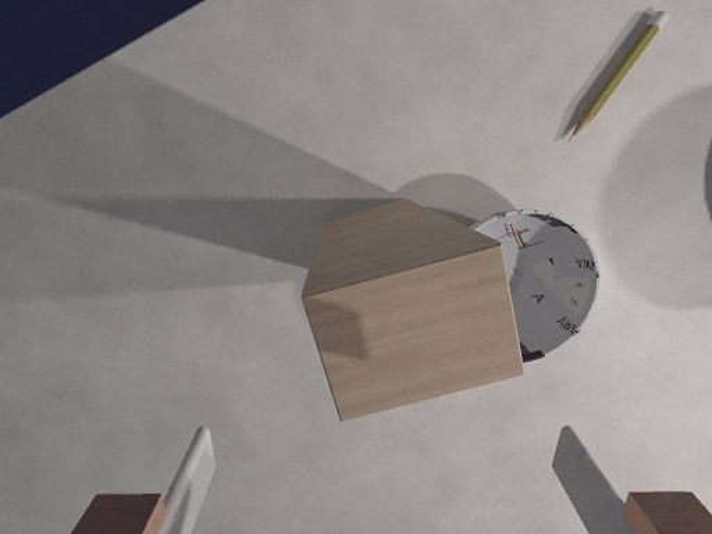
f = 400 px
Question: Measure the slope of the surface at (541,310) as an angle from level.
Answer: About 52 deg.

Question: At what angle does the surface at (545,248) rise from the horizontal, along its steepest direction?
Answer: About 47 deg.

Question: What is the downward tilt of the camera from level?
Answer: About 76 deg.

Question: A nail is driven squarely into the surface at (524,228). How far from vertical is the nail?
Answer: About 48 deg.

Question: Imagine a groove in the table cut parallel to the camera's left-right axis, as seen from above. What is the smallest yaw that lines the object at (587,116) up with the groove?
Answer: About 57 deg.

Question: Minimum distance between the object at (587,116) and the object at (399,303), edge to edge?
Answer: About 5 in.

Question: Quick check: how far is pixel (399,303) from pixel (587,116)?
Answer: About 11 in.

